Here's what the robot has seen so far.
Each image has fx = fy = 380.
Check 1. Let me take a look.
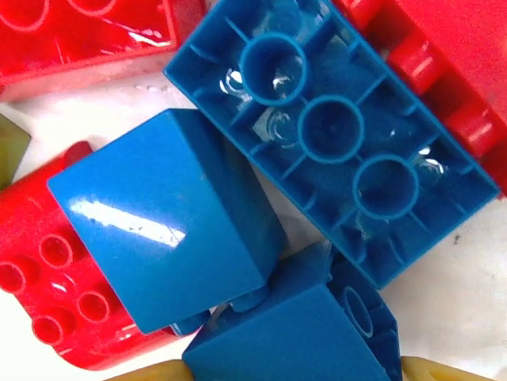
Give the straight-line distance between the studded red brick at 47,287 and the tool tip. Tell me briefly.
roughly 2.7 inches
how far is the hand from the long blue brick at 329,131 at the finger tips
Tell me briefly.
Roughly 2.3 inches.
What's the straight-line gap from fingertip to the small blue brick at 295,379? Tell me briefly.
Roughly 0.4 inches.
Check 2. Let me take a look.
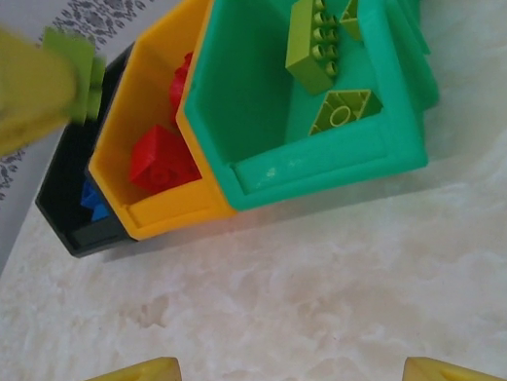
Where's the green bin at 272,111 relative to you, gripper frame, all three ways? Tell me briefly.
Travel 0.5 inches left, 1.3 inches up and 8.2 inches forward.
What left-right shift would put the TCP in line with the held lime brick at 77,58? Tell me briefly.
For the held lime brick at 77,58: 3.6 inches left.
